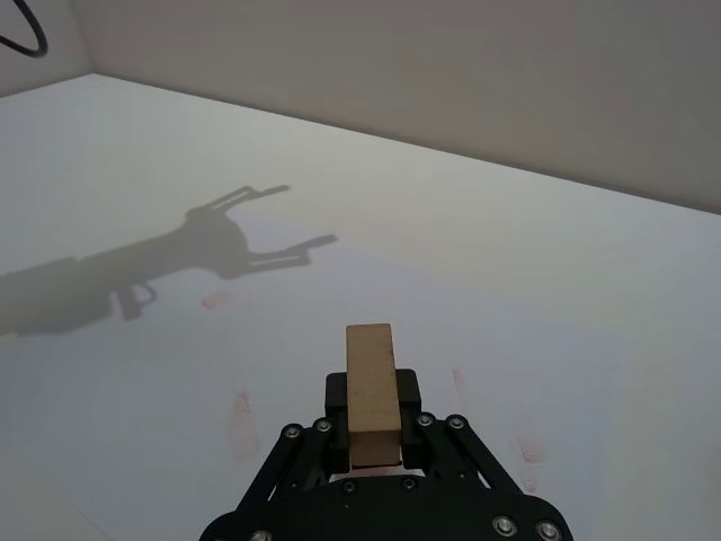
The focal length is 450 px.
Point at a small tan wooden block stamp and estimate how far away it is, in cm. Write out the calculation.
Pixel: (372, 388)
Edges: (370, 325), (376, 466)
Apparent size = √((376 − 370)² + (466 − 325)²) = 141 px
True size ≈ 5.1 cm
Depth = focal length × true size ÷ apparent size = 450 × 5.1 ÷ 141 = 16.3 cm
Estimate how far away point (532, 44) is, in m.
0.36
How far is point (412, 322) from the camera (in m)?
0.28
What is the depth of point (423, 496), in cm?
10.8
